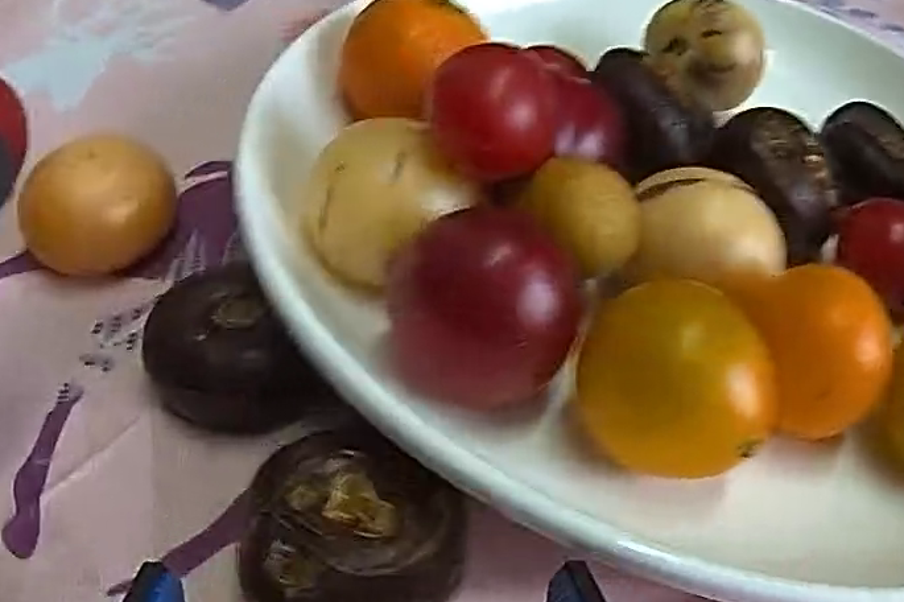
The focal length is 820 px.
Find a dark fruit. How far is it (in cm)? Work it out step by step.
Pixel: (353, 532)
Edge pixels: (250, 524), (465, 552)
Size in pixels = sqrt((465 - 250)**2 + (552 - 524)**2) = 217 px
Physical size ~ 3.8 cm
Depth = focal length * physical size / size in pixels = 820 * 3.8 / 217 = 14.4 cm
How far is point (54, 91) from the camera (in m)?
0.280
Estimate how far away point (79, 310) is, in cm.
20.5
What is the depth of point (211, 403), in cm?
16.6
